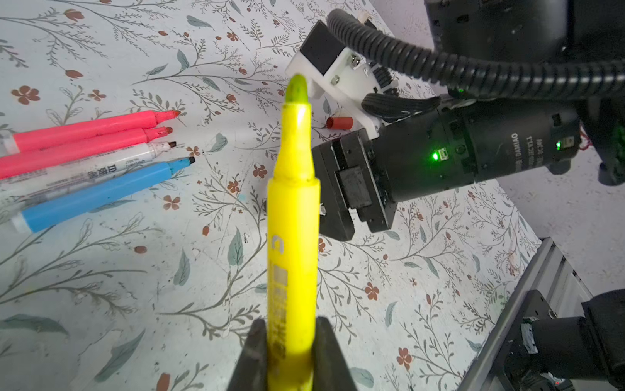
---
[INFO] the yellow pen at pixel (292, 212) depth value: 6.5 cm.
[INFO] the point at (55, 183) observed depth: 16.4 cm.
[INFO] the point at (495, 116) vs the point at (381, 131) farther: The point at (381, 131).
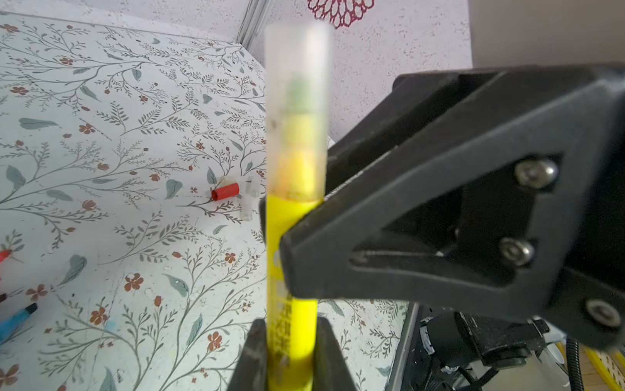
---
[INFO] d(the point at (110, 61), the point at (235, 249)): 36.1 cm.
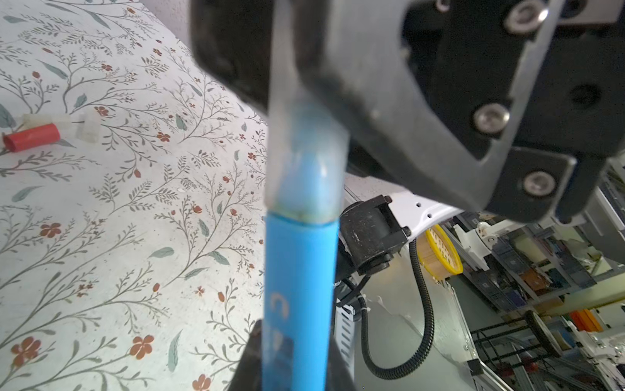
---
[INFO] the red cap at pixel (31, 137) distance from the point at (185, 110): 21.8 cm.
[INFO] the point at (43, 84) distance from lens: 27.0 cm.
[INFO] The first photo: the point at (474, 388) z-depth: 30.5 cm.
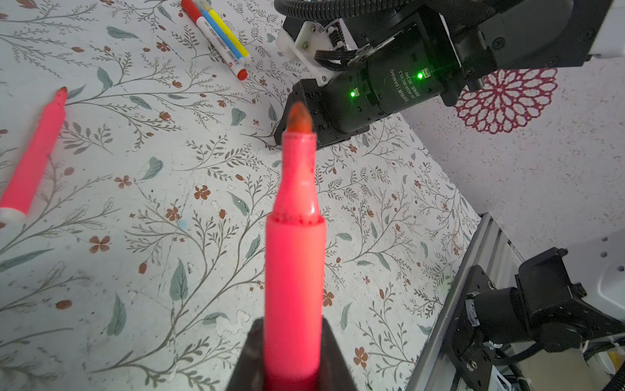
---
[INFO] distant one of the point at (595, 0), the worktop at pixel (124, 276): The worktop at pixel (124, 276).
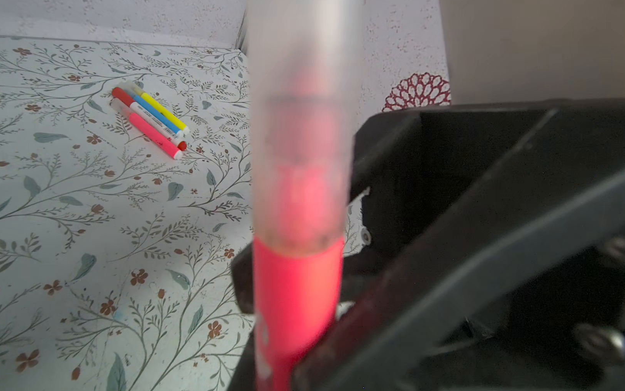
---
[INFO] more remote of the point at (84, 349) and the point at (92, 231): The point at (92, 231).
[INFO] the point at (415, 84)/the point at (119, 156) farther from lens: The point at (415, 84).
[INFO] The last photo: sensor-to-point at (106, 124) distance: 35.7 cm.
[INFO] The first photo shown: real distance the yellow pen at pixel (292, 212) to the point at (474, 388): 35.5 cm.
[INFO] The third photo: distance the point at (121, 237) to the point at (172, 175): 10.5 cm.
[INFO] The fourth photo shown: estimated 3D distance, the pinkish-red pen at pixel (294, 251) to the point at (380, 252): 33.0 cm.
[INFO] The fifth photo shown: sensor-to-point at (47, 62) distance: 36.6 cm.
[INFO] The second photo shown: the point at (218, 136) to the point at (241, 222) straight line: 16.4 cm.
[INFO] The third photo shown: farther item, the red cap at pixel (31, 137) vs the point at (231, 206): The point at (231, 206).
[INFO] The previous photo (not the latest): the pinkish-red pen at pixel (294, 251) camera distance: 6.4 cm.
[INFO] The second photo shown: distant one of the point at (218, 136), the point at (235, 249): The point at (218, 136).
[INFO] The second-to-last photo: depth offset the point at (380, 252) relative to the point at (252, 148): 5.0 cm.
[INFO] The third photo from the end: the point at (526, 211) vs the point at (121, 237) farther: The point at (121, 237).
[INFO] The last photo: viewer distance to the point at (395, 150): 9.2 cm.
